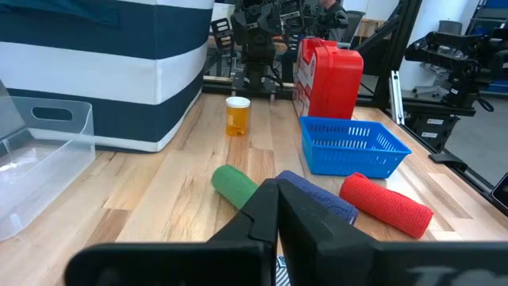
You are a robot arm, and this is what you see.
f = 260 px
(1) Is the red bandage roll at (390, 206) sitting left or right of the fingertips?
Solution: Right.
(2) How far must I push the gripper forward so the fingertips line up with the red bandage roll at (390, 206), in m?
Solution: ~0.170 m.
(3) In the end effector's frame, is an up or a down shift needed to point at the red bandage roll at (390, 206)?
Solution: Down.
